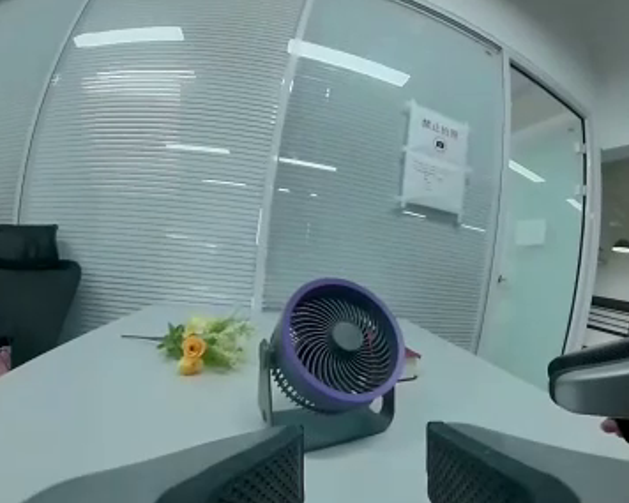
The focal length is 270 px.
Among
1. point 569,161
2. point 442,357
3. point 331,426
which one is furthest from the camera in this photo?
point 569,161

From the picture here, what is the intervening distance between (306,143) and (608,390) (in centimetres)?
114.3

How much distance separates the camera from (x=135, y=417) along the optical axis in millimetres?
284

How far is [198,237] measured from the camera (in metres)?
1.00

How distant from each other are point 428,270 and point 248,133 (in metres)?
0.96

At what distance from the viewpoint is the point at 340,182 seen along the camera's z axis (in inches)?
43.29

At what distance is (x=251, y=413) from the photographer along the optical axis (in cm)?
32.9

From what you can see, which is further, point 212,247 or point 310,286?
point 212,247

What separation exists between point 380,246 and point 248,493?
43.57 inches

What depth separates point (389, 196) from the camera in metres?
1.13

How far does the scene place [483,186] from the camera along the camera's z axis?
3.953 feet

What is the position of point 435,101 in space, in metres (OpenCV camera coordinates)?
(0.556, -0.762, 1.176)

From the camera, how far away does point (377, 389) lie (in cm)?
24.8

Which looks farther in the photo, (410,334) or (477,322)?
(477,322)

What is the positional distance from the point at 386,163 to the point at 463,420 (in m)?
1.05

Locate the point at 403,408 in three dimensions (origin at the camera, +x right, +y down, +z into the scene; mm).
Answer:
(134, 244, 352)

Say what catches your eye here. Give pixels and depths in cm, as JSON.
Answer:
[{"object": "fan", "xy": [340, 346], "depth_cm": 27.0}]

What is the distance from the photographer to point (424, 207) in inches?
45.36
